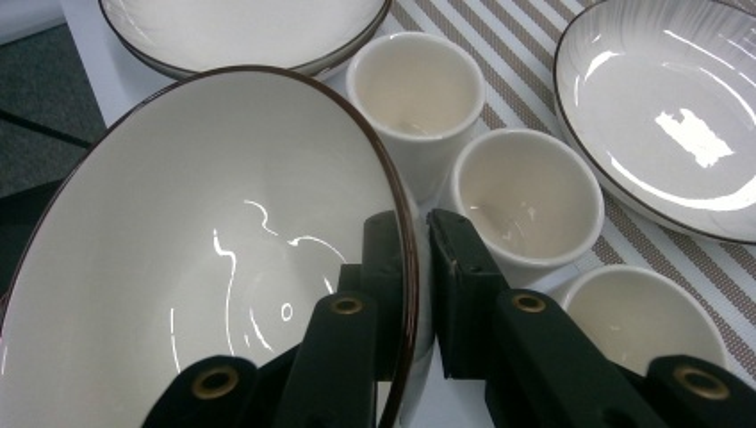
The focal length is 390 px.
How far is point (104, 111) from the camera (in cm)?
24.6
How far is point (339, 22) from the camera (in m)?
0.264
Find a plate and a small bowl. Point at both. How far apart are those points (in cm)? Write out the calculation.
Plate: at (655, 63), depth: about 26.9 cm
Small bowl: at (523, 189), depth: about 19.0 cm
Gap across the image: about 15.5 cm
Depth gap = 26.9 - 19.0 = 7.9 cm
Distance = sqrt(gap across the image^2 + depth gap^2) = sqrt(15.5^2 + 7.9^2) = 17.4 cm
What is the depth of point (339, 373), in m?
0.055
